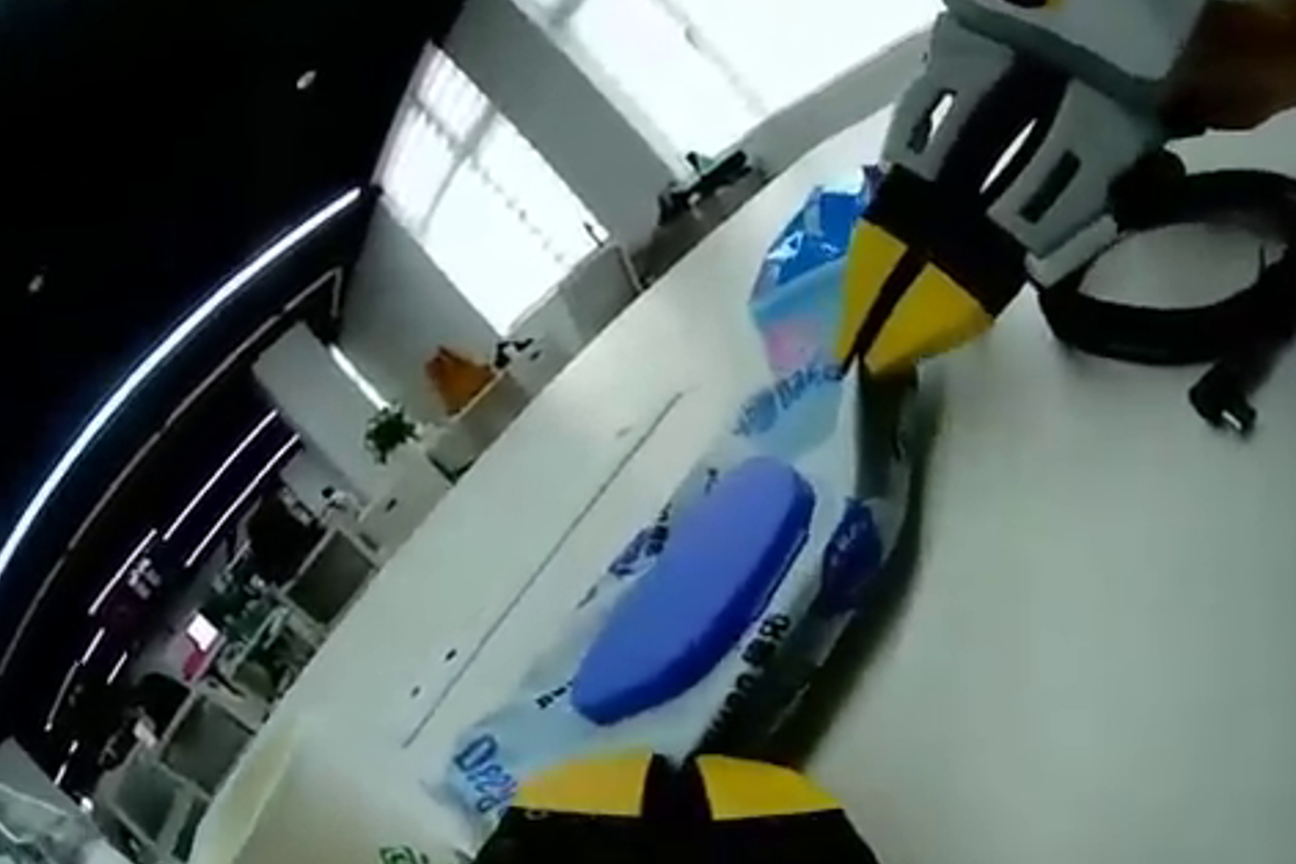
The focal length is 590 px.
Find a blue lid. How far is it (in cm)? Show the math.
Position in the image: (733, 548)
Opposite edges: (608, 723), (789, 466)
Span in the image = sqrt((789 - 608)^2 + (723 - 466)^2) = 314 px
Real span ≈ 9.5 cm
Distance from the camera = focal length * real span / span in the image = 590 * 9.5 / 314 = 17.9 cm
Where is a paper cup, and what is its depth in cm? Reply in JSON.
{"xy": [309, 832], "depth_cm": 9.3}
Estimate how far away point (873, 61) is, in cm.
165.7
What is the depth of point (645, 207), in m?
2.855
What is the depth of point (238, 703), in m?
1.764
